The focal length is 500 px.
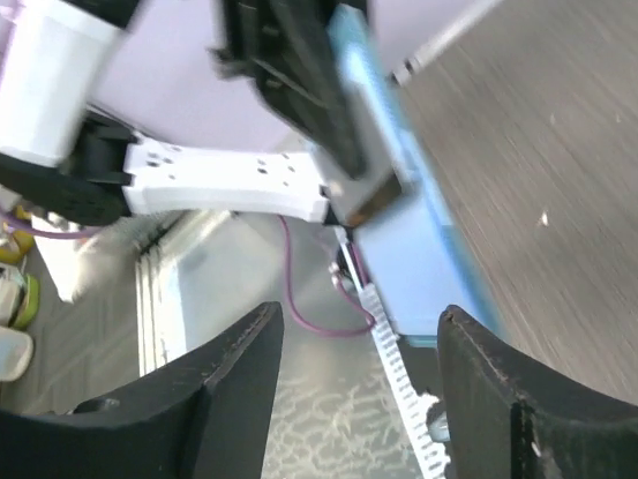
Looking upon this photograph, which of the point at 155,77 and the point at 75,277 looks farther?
the point at 75,277

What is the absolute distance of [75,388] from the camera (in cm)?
277.1

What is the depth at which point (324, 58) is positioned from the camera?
22.3 cm

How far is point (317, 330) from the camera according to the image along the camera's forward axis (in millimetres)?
658

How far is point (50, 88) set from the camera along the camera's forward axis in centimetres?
37.9

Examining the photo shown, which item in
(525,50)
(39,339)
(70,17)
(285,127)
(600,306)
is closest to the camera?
(70,17)

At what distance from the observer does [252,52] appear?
0.828ft

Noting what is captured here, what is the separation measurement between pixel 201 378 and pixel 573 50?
610mm

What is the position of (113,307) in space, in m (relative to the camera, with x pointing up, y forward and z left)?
(-0.373, 2.824, 1.111)

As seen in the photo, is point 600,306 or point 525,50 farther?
point 525,50

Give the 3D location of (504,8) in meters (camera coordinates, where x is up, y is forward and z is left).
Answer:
(0.307, 0.648, -0.248)

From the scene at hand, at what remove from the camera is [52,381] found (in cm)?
299.5

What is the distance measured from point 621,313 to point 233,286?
569 millimetres

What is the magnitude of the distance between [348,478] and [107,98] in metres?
0.600

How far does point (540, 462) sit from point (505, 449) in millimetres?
15

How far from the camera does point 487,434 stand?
0.273 ft

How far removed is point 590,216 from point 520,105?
173 millimetres

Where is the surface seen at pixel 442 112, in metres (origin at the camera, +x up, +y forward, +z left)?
(0.169, 0.654, -0.165)

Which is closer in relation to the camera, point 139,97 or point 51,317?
point 139,97

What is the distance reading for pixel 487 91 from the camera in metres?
0.617

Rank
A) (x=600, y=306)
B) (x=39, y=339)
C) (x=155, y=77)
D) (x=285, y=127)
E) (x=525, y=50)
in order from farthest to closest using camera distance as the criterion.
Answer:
(x=39, y=339) → (x=285, y=127) → (x=155, y=77) → (x=525, y=50) → (x=600, y=306)

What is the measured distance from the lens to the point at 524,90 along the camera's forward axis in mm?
580

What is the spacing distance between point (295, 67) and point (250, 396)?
178mm
